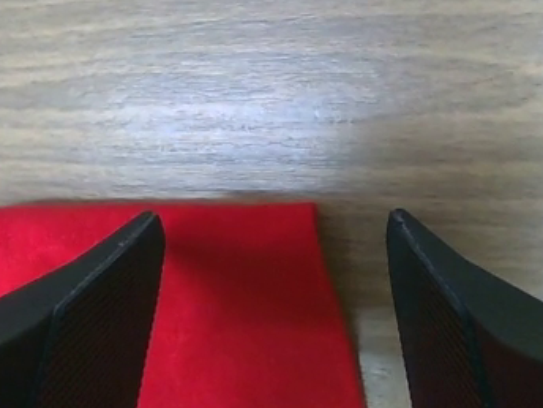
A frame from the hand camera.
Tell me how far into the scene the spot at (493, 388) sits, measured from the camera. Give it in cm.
Roughly 7.0 cm from the viewpoint.
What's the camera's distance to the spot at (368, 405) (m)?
It's 0.164 m away.
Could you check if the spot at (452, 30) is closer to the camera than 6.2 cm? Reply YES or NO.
NO
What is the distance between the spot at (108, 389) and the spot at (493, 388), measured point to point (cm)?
Roughly 6.7 cm.
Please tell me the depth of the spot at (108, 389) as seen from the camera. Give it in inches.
That's 4.3 in.
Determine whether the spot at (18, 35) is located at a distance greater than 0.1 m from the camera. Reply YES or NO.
YES
